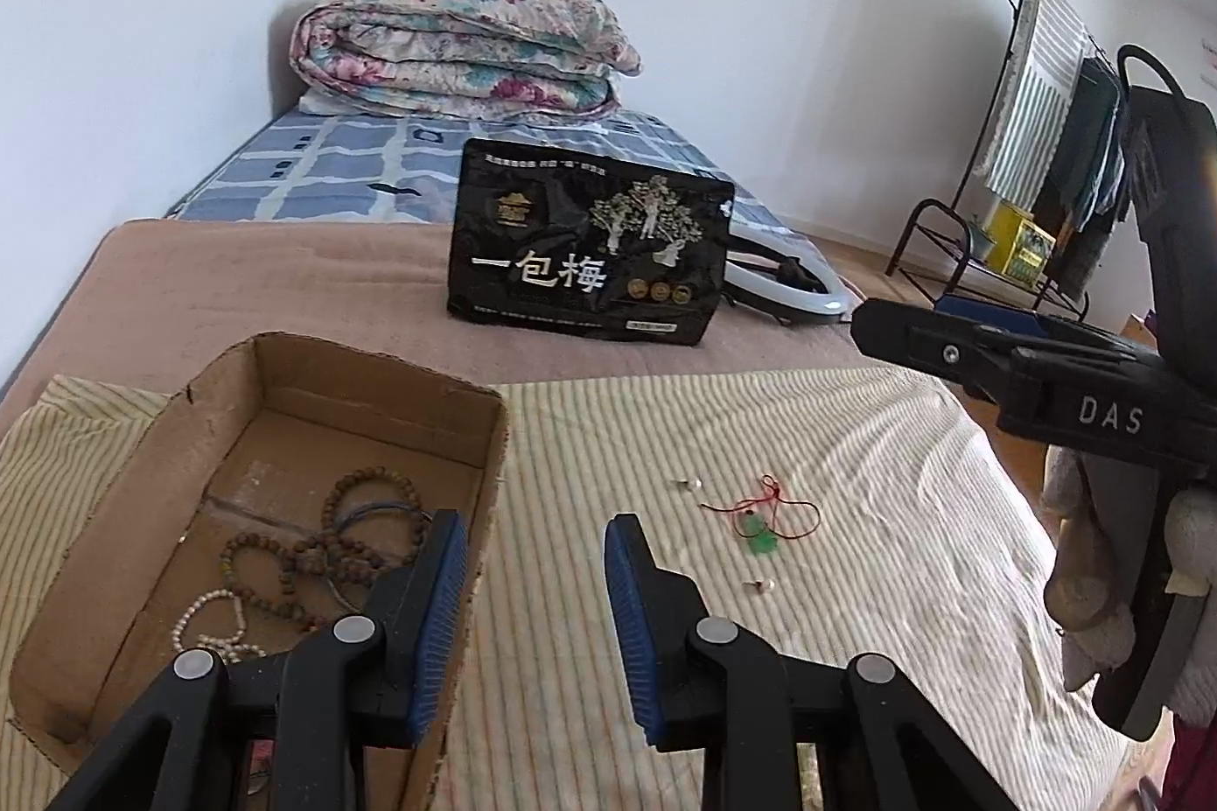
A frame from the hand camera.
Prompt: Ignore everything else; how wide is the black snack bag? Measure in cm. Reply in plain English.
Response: About 15.0 centimetres.

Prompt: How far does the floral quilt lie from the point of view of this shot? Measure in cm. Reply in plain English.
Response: 93.2 centimetres from the camera.

